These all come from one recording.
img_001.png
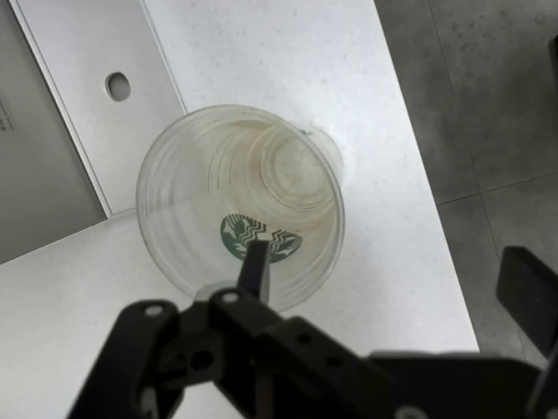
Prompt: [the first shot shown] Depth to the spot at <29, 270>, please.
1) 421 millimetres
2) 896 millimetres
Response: 1) 421 millimetres

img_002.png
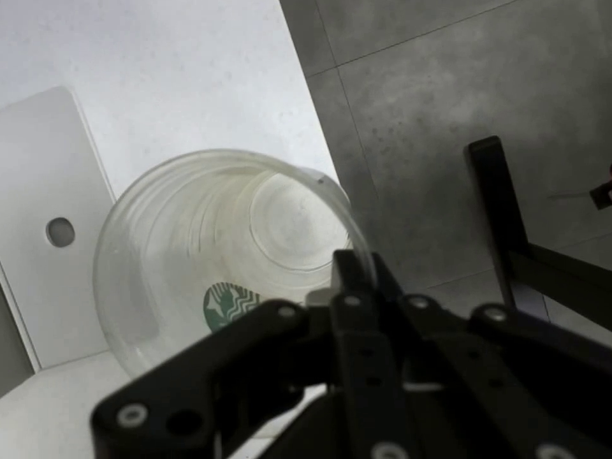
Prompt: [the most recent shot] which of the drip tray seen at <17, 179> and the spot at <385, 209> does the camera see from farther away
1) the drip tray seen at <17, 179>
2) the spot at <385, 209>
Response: 2) the spot at <385, 209>

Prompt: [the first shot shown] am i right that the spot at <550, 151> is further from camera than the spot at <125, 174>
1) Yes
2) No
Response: 1) Yes

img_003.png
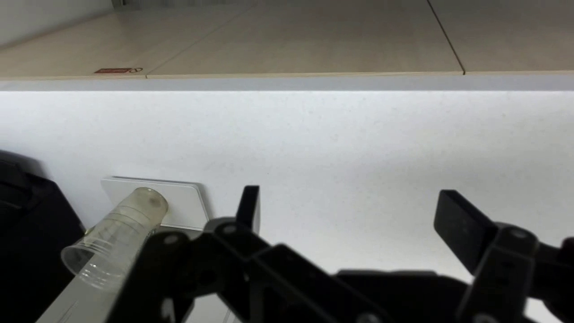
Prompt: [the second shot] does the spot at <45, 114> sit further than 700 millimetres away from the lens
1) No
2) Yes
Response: 1) No

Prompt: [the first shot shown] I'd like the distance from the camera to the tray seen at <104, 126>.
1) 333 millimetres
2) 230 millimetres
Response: 1) 333 millimetres

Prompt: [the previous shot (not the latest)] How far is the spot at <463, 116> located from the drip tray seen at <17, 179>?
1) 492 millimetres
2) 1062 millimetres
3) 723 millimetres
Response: 2) 1062 millimetres

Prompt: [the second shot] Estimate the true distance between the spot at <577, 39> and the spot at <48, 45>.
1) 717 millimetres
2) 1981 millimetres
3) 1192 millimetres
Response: 3) 1192 millimetres

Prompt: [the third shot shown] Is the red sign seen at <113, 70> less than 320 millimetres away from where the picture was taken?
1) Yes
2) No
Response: 2) No

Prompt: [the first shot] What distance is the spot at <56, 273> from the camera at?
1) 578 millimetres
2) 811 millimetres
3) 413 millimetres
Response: 3) 413 millimetres

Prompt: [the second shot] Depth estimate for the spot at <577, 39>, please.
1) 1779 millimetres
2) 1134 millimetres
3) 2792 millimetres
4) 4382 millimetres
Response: 2) 1134 millimetres

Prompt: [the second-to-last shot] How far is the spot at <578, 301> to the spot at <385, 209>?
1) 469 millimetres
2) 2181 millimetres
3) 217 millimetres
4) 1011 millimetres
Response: 1) 469 millimetres

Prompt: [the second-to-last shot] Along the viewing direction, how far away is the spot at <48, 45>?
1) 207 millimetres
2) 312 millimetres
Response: 2) 312 millimetres

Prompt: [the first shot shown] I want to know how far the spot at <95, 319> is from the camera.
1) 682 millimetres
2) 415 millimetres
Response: 2) 415 millimetres

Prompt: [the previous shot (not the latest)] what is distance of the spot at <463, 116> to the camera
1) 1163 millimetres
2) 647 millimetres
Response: 1) 1163 millimetres

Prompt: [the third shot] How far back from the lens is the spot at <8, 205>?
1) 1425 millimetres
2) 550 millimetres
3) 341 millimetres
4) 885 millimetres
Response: 2) 550 millimetres

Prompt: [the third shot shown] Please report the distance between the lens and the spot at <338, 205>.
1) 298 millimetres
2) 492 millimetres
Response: 2) 492 millimetres

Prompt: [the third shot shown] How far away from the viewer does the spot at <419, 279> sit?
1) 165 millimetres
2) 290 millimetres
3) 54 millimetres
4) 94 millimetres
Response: 4) 94 millimetres

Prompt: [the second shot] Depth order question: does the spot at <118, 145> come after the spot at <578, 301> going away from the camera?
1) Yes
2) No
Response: 2) No

